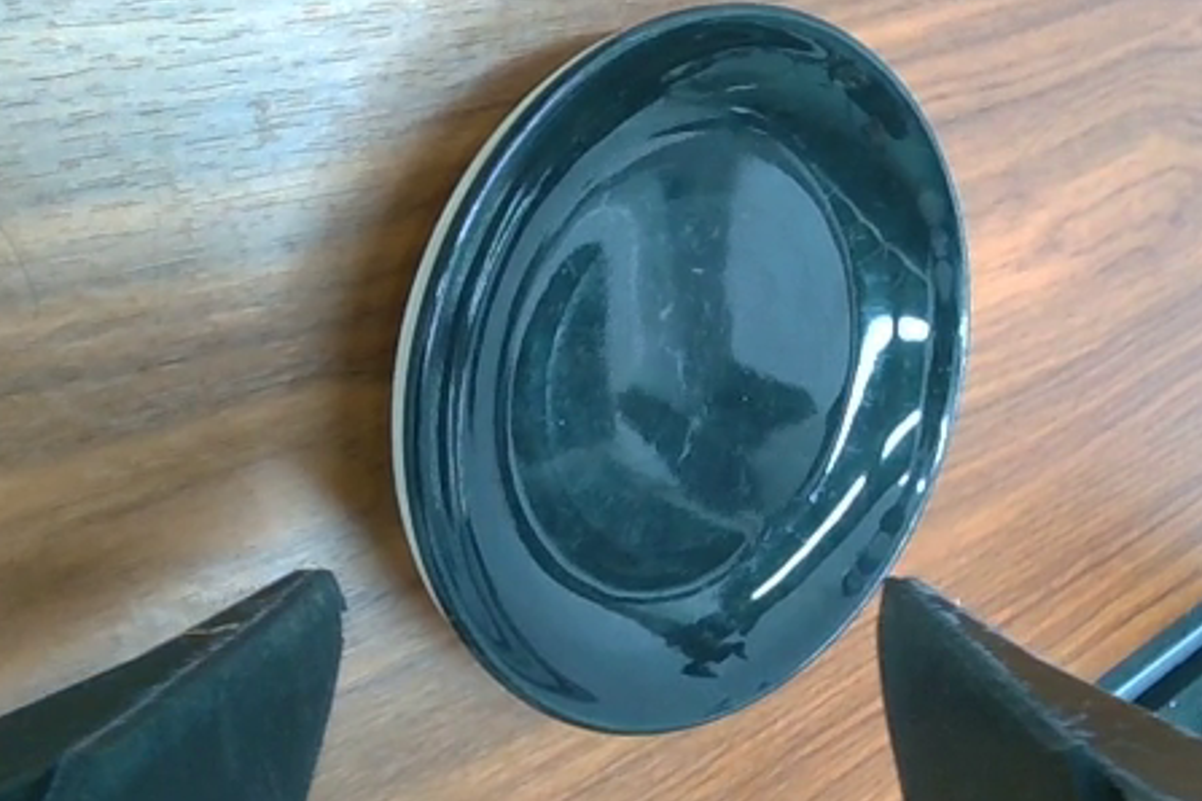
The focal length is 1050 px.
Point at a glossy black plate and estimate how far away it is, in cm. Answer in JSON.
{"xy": [681, 353], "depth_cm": 22.2}
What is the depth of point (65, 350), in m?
0.16
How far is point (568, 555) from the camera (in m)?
0.21
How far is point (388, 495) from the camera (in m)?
0.20
